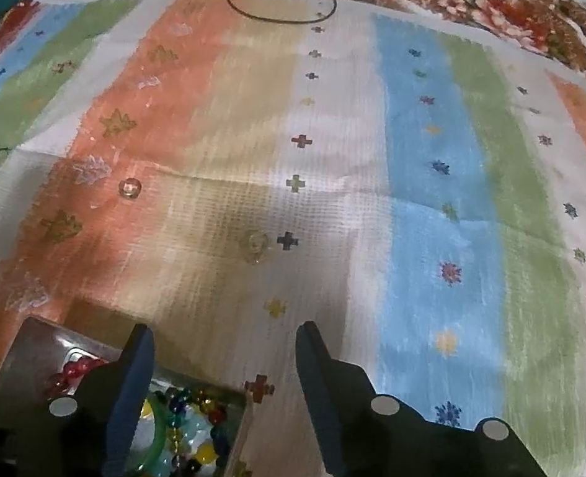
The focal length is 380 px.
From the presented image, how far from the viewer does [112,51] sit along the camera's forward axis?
1.383 feet

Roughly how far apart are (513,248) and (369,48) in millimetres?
317

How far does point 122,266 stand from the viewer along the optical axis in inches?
10.61

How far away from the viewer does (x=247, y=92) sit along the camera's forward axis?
0.391m

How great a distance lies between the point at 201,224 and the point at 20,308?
0.525ft

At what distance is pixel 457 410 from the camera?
23.4cm

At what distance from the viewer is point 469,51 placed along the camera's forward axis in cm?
51.1

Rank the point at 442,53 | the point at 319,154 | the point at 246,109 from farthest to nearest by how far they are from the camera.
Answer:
1. the point at 442,53
2. the point at 246,109
3. the point at 319,154

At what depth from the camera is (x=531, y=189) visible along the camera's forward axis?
361 millimetres

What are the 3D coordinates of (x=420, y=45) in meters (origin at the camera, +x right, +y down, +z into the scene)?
(0.199, -0.281, 0.493)

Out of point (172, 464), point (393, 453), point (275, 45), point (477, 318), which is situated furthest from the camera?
point (275, 45)

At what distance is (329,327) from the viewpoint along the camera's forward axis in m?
0.261

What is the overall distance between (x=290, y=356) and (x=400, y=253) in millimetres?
120

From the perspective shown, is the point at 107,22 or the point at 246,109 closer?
the point at 246,109

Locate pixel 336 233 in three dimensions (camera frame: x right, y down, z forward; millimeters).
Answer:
(35, -4, 302)

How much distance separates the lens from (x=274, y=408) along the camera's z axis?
229 mm

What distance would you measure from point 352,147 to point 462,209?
119 millimetres

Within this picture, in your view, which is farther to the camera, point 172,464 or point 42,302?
point 42,302

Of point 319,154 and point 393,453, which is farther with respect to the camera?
point 319,154

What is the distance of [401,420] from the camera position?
2.95 inches

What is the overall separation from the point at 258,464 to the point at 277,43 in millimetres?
460

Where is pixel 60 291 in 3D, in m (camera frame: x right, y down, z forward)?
(-0.173, 0.040, 0.246)

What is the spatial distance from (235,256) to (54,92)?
0.322 meters
